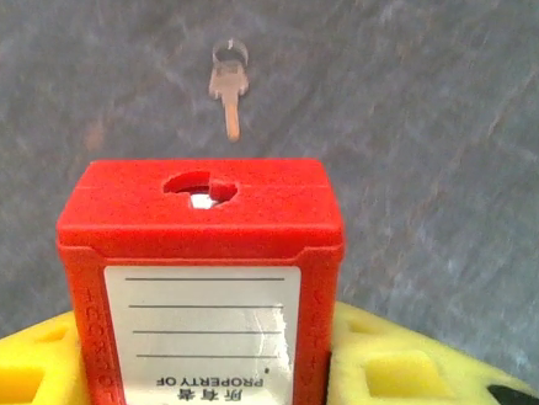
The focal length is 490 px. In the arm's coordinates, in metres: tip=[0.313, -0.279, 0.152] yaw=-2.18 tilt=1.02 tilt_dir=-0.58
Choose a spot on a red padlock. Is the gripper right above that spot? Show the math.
Red padlock: at (203, 264)
Spot straight below the gripper: (213, 333)
Gap right in the image ≈ 0.000 m
Gap up in the image ≈ 0.001 m
Image right, in the arm's axes = (cos(yaw), sin(yaw)) = (cos(-2.18), sin(-2.18)) = (-0.572, -0.820)
Image up, in the arm's axes = (-sin(yaw), cos(yaw)) = (0.820, -0.572)
Move = gap right × image right + gap up × image up = 0.000 × (-0.572, -0.820) + 0.001 × (0.820, -0.572) = (0.001, -0.001) m
Goal = tip + move = (0.313, -0.279) + (0.001, -0.001) = (0.314, -0.280) m
Distance to move = √(0.001² + (-0.001)²) = 0.001 m
Lined up (within 0.02 m)? 0.001 < 0.02, so yes
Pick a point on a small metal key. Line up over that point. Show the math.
Small metal key: at (228, 79)
Spot straight below the gripper: (213, 333)
Gap right in the image ≈ 0.002 m
Gap up in the image ≈ 0.173 m
Image right, in the arm's axes = (cos(yaw), sin(yaw)) = (cos(-2.18), sin(-2.18)) = (-0.572, -0.820)
Image up, in the arm's axes = (-sin(yaw), cos(yaw)) = (0.820, -0.572)
Move = gap right × image right + gap up × image up = 0.002 × (-0.572, -0.820) + 0.173 × (0.820, -0.572) = (0.141, -0.101) m
Goal = tip + move = (0.313, -0.279) + (0.141, -0.101) = (0.454, -0.380) m
Distance to move = √(0.141² + (-0.101)²) = 0.173 m
Lined up before the move (within 0.02 m)? 0.173 ≥ 0.02, so no
